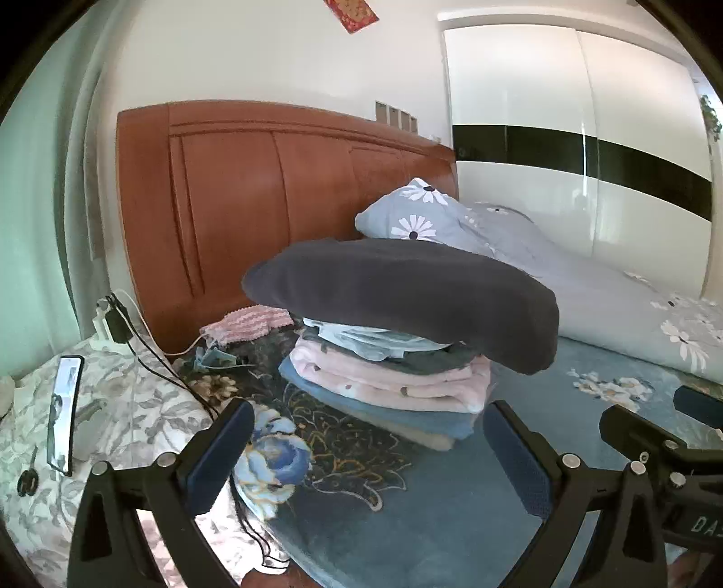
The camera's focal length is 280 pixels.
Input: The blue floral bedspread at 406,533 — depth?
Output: 235 millimeters
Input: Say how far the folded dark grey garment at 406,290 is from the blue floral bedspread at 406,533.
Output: 273 millimeters
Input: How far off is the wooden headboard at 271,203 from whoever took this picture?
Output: 650 millimeters
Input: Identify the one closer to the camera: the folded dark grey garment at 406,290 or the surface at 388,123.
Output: the folded dark grey garment at 406,290
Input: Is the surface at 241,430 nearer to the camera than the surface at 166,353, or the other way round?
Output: the surface at 241,430
